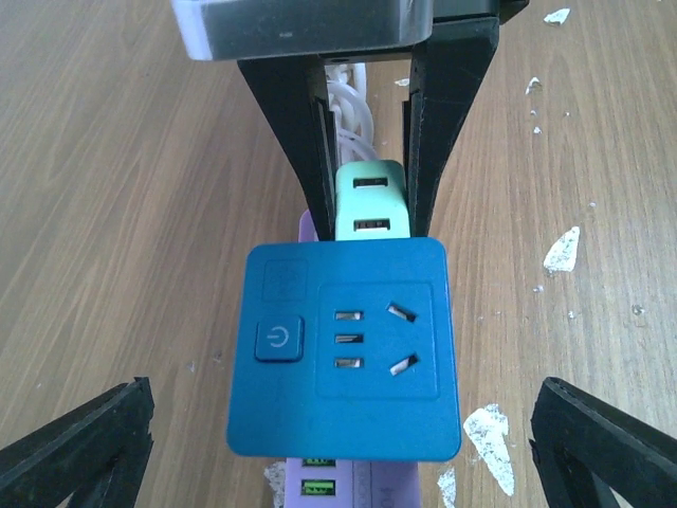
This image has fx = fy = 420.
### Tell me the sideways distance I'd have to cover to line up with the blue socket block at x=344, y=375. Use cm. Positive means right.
0.1

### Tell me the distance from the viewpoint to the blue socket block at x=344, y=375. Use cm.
10.6

